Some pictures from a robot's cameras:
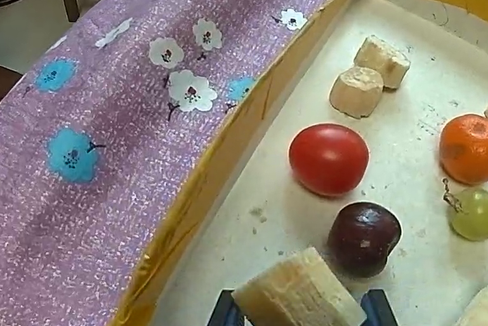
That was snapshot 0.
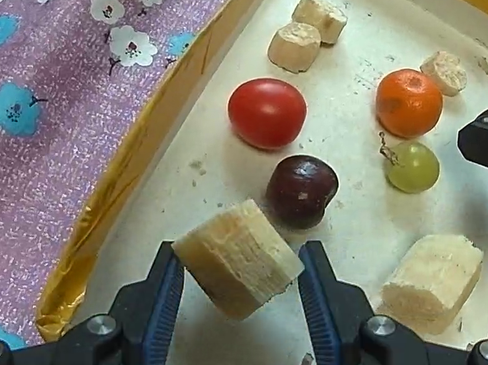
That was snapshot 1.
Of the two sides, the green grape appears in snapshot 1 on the right.
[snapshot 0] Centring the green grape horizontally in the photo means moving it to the left.
